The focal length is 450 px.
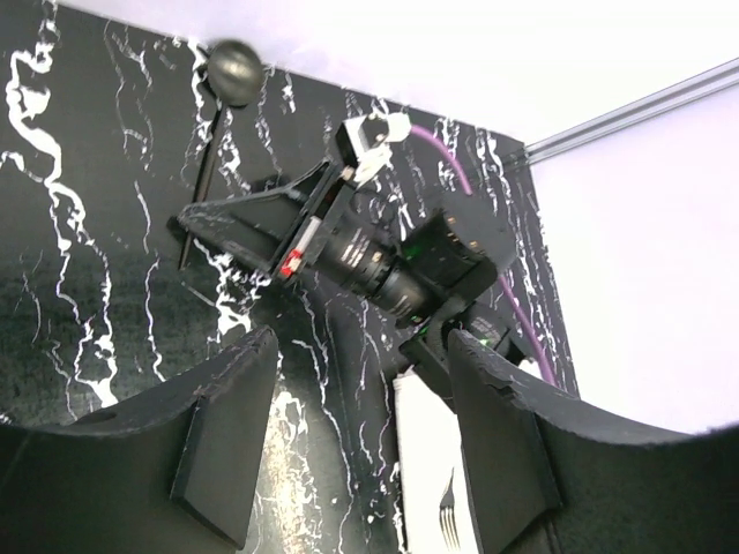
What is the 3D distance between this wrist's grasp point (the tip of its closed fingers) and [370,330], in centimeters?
31.7

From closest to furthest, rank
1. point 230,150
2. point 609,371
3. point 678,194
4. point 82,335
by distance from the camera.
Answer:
point 82,335
point 230,150
point 678,194
point 609,371

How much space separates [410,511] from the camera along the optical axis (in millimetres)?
445

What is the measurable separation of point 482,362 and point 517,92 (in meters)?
0.596

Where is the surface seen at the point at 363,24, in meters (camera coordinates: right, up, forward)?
(-0.007, 0.233, 0.405)

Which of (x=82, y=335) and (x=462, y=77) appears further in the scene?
(x=462, y=77)

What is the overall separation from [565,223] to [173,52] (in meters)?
0.685

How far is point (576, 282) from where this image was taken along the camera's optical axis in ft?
2.639

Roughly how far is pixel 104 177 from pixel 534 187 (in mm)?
733

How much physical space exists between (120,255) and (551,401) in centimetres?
31.3

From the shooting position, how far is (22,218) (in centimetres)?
27.9

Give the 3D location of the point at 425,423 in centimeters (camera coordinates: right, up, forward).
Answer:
(5.5, -14.3, 45.3)

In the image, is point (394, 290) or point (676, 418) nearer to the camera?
point (394, 290)

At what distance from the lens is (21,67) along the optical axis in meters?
0.294

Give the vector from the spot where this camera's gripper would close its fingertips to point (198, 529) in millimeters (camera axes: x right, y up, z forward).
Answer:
(-30, -27, -66)

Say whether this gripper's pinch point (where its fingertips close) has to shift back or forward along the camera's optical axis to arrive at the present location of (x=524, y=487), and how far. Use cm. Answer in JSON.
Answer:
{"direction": "back", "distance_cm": 7.0}

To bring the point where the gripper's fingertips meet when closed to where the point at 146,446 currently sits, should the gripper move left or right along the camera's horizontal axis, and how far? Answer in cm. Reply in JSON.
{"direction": "left", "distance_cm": 3.0}

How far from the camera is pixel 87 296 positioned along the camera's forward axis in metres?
0.296

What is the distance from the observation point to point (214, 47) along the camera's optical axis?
381 mm

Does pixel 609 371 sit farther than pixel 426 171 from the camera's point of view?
Yes

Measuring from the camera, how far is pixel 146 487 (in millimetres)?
63

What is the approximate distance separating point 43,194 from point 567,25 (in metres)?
0.503

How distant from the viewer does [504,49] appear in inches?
19.40

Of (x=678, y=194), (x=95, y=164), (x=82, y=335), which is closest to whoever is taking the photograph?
(x=82, y=335)

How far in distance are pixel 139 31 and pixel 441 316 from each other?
0.328 meters

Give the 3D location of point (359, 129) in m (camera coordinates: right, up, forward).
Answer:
(-0.009, 0.124, 0.369)

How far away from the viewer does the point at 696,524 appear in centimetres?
4.3
